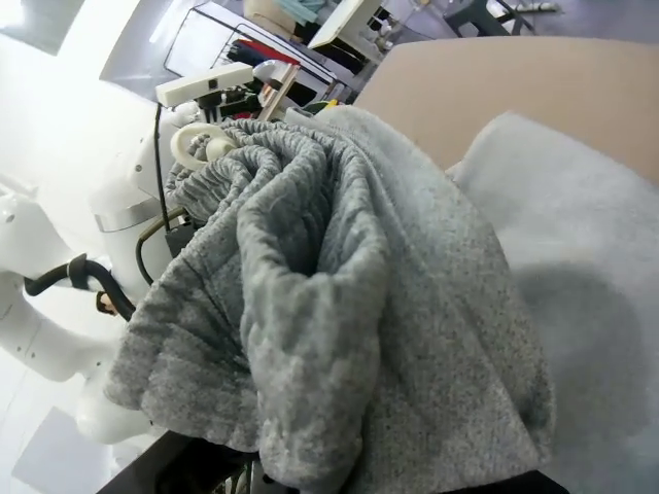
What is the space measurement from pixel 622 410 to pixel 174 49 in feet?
16.505

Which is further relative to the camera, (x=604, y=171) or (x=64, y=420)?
(x=64, y=420)

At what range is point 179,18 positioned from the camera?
4.290m

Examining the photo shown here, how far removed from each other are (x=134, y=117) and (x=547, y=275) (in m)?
4.125

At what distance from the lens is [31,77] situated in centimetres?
272.9

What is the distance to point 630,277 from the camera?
14.9cm

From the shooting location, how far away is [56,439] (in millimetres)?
766

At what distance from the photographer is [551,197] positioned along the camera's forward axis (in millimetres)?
218

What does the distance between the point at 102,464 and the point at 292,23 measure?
395.4 centimetres

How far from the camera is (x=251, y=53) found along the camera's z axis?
3339mm

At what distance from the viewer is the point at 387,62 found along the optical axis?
2.043 ft

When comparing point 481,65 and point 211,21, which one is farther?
point 211,21

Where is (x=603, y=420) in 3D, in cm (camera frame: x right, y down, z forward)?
(13.2, 7.8, 13.2)

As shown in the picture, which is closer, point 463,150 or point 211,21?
point 463,150

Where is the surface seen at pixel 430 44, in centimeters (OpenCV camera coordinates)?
(15.5, -32.6, 49.3)

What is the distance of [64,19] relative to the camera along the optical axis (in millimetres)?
2545

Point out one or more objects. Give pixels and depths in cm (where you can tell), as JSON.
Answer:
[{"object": "table", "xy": [515, 83], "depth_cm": 29.2}, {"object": "training pants", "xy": [340, 310]}]

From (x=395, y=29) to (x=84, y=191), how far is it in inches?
153.30
